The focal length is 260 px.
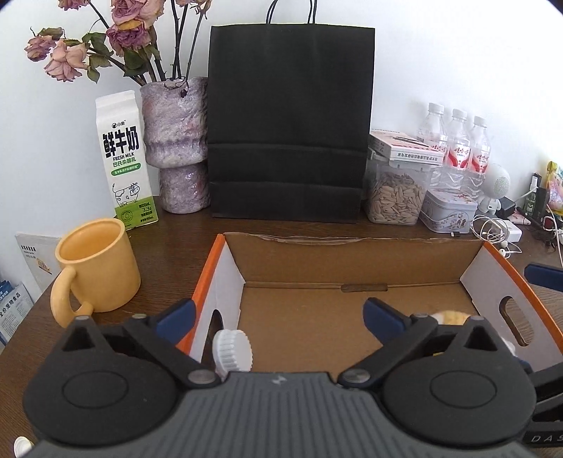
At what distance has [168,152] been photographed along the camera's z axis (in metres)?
0.390

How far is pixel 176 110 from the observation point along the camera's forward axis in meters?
0.359

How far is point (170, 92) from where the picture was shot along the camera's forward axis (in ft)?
1.119

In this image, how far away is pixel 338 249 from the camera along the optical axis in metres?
0.275

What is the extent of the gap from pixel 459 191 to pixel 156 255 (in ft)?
1.881

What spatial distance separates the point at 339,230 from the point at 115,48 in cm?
50.6

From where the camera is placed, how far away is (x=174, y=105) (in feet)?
1.161

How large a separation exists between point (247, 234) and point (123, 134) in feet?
0.905

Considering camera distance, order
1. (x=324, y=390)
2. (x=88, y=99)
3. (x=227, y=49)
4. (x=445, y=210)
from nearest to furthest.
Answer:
(x=324, y=390)
(x=227, y=49)
(x=445, y=210)
(x=88, y=99)

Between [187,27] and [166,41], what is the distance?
0.049 m

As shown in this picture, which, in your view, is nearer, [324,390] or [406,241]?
[324,390]

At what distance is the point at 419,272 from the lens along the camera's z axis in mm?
292

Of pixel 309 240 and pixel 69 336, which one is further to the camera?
pixel 309 240

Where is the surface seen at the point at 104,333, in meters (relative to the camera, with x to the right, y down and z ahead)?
(-0.066, 0.036, 0.077)

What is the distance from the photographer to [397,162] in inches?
14.39

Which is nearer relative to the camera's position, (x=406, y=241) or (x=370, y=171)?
(x=406, y=241)

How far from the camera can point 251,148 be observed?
1.315ft

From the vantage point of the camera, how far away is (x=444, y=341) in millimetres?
78

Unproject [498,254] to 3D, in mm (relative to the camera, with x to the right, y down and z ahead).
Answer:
(267, 23, 238)

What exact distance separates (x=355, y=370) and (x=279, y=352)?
18.1cm

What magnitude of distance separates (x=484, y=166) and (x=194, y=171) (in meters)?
0.603

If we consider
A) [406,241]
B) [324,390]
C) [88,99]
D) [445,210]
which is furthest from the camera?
[88,99]

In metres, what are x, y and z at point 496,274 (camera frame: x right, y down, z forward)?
(0.263, 0.047, 0.237)
